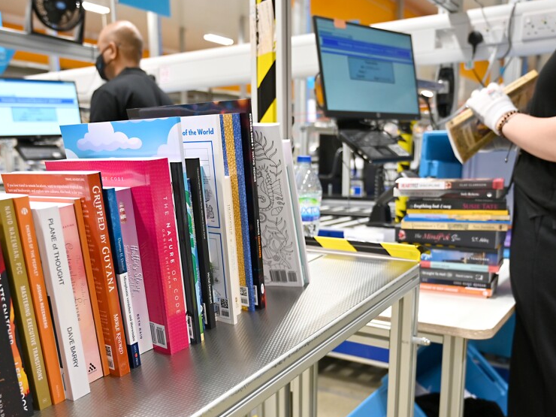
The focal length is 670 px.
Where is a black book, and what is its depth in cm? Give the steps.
Location: (201, 238)
Endpoints: (193, 158), (211, 327)
Span in the image = sqrt((211 - 193)**2 + (327 - 158)**2) = 170 px
Real span ~ 20.9 cm
Distance = focal length * real span / span in the image = 670 * 20.9 / 170 = 82.4 cm
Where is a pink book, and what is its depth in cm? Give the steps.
Location: (149, 240)
Endpoints: (124, 160), (185, 347)
Span in the image = sqrt((185 - 124)**2 + (347 - 160)**2) = 197 px
Real span ~ 22.8 cm
Distance = focal length * real span / span in the image = 670 * 22.8 / 197 = 77.5 cm
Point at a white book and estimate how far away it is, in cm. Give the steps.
Location: (216, 212)
Endpoints: (202, 116), (234, 324)
Span in the image = sqrt((234 - 202)**2 + (324 - 116)**2) = 210 px
Real span ~ 26.9 cm
Distance = focal length * real span / span in the image = 670 * 26.9 / 210 = 85.8 cm
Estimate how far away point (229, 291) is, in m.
0.879
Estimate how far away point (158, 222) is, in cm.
76.4
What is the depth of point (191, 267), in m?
0.811
